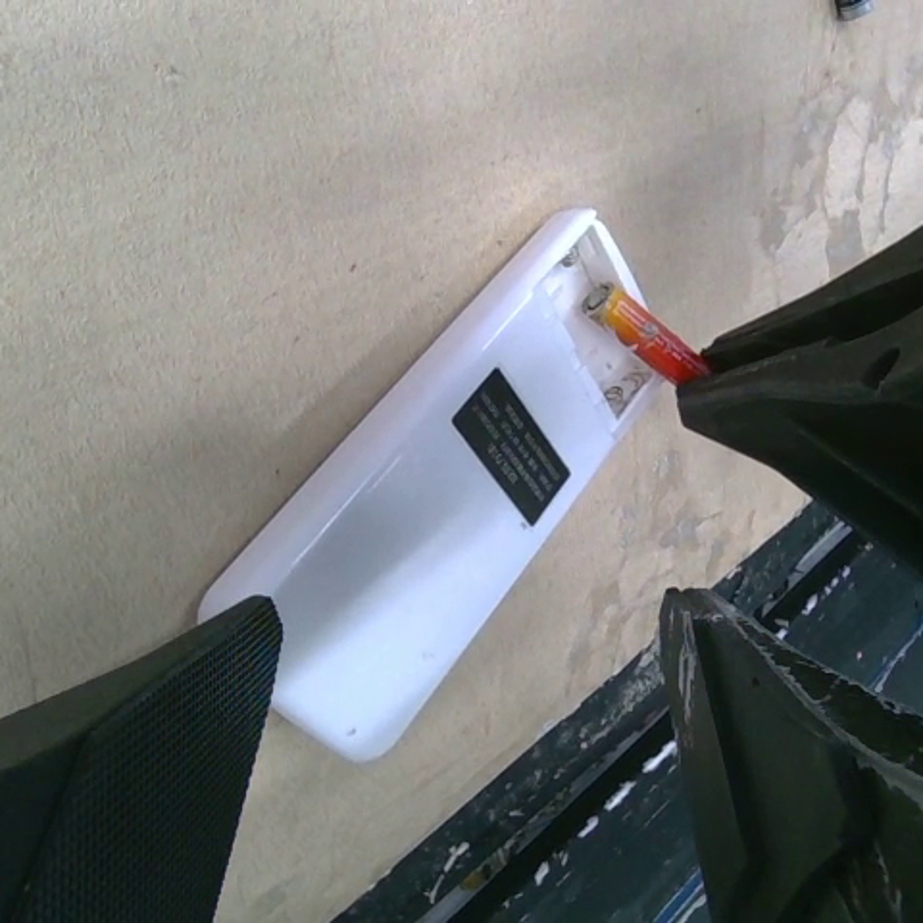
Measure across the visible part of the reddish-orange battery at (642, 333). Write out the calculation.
Physical size ≈ 3.5 cm
Edge pixels: (593, 292), (695, 378)
Apparent size = √((695 - 593)² + (378 - 292)²) = 133 px
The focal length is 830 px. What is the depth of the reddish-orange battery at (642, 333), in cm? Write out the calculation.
Depth = focal length × physical size / apparent size = 830 × 3.5 / 133 = 21.8 cm
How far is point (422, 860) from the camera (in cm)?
21.7
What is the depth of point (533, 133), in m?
0.20
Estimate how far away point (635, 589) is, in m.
0.25
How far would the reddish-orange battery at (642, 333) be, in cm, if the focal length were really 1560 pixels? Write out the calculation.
Depth = focal length × physical size / apparent size = 1560 × 3.5 / 133 = 41.1 cm
